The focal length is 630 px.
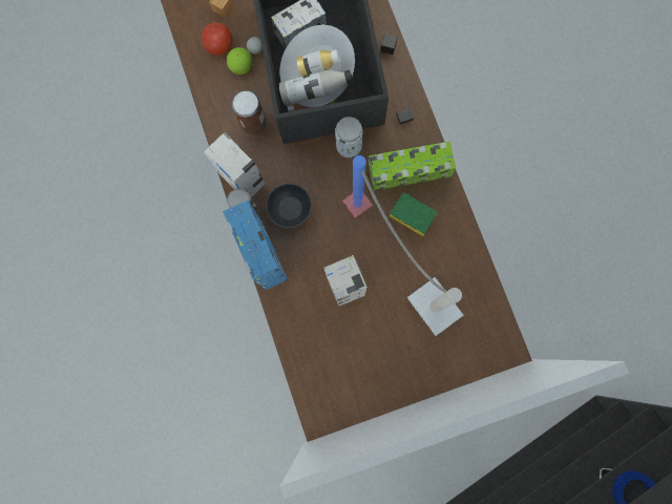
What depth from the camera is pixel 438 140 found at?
1.567 m

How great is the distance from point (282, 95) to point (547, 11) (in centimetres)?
167.4

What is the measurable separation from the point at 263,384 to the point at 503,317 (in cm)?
119.5

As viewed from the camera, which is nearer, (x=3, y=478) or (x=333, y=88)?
(x=333, y=88)

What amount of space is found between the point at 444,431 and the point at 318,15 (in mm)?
1048

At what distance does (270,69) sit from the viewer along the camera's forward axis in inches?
56.18

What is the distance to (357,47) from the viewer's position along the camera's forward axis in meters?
1.609

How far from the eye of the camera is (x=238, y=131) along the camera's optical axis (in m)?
1.583

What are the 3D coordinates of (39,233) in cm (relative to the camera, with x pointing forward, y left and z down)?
(252.7, 119.7, -7.4)

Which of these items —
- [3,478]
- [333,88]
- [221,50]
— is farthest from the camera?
[3,478]

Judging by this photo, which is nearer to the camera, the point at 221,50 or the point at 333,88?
the point at 333,88

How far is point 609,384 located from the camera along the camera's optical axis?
237.6 centimetres

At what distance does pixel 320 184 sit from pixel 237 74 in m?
0.354

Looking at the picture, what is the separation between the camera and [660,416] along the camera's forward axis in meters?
1.904

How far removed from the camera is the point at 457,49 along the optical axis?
102.83 inches

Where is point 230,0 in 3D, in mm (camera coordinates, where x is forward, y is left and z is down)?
(1612, 272, -647)

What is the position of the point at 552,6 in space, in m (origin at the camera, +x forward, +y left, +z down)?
(2.633, -0.912, -1.031)

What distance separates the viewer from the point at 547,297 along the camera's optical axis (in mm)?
2436

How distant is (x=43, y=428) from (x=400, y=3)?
2.237 meters

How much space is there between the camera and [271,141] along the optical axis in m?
1.577

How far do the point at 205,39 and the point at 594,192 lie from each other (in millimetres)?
1678

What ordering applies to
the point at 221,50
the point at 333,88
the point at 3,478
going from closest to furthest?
1. the point at 333,88
2. the point at 221,50
3. the point at 3,478
